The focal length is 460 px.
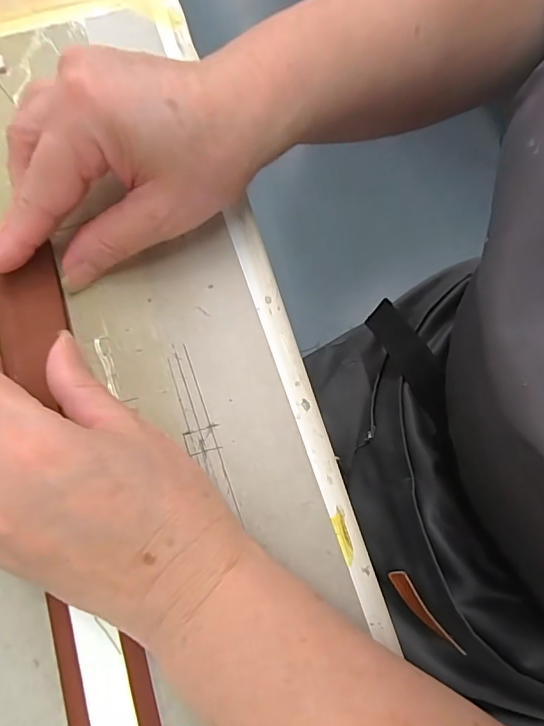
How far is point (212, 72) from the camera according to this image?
0.224m

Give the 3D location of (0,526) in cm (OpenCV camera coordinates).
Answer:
(-8.7, 5.4, 13.6)

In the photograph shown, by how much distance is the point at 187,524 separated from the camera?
0.147 m

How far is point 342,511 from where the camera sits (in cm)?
19.7

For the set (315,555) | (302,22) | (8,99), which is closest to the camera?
(315,555)

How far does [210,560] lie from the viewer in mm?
144

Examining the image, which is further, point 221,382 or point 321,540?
point 221,382

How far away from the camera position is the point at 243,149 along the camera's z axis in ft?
0.742

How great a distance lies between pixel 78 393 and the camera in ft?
0.605

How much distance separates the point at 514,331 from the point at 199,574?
0.493 ft

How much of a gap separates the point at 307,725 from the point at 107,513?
89 millimetres

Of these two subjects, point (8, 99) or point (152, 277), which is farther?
point (8, 99)

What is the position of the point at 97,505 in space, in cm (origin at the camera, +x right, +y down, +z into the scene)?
(-5.6, 4.7, 13.9)

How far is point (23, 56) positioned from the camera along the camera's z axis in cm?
30.9

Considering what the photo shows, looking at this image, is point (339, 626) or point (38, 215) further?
point (38, 215)

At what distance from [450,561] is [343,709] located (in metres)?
0.179

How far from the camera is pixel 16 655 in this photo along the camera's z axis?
168 millimetres

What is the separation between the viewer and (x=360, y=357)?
1.341ft

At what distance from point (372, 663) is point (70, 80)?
0.769 ft

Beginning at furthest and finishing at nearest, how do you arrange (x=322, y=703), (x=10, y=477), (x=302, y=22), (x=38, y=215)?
(x=302, y=22), (x=38, y=215), (x=10, y=477), (x=322, y=703)

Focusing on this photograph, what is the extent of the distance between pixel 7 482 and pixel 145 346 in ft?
0.342

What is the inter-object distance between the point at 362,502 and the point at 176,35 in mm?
320

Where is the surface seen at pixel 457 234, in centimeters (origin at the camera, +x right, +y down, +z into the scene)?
(34.3, -21.6, 94.8)
